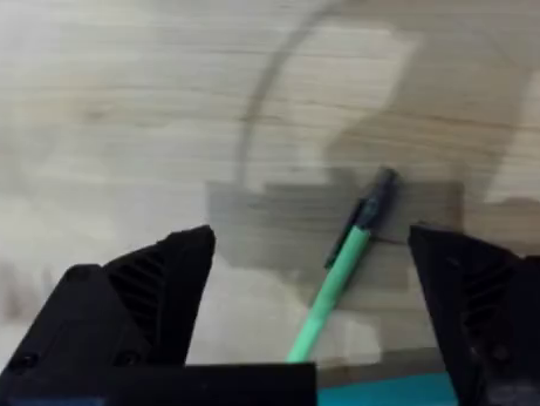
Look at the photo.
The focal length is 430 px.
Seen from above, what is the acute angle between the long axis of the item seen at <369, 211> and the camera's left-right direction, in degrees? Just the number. 66
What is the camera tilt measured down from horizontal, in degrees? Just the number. 67
